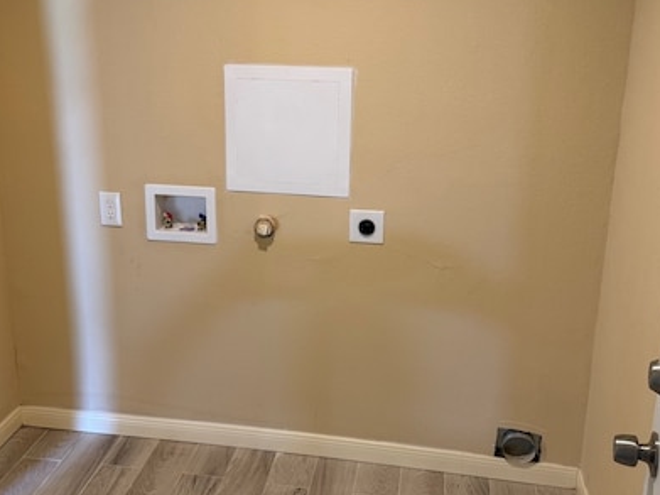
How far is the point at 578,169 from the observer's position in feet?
7.21

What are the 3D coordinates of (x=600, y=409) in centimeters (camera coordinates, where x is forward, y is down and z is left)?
(226, 49, -82)

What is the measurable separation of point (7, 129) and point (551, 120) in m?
1.81

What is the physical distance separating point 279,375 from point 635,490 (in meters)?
1.21

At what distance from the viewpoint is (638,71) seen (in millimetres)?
1960

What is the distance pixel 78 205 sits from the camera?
8.14 ft

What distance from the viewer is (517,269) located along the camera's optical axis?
2332mm

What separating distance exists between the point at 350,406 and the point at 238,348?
45 centimetres

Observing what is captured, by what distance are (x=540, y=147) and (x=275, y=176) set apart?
84 cm

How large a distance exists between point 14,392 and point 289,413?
1.08m

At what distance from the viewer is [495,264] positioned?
234 centimetres

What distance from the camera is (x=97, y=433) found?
9.11 ft

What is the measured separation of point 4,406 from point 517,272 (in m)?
1.94

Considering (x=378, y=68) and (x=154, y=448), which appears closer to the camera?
(x=378, y=68)

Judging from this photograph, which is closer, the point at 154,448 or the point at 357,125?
the point at 357,125

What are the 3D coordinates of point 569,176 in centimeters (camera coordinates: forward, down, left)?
(221, -22, -73)

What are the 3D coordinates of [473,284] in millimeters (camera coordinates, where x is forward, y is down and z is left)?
(2370, 118, -465)

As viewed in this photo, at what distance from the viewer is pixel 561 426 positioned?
8.20 feet

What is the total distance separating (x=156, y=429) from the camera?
2.74 metres

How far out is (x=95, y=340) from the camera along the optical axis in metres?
2.65
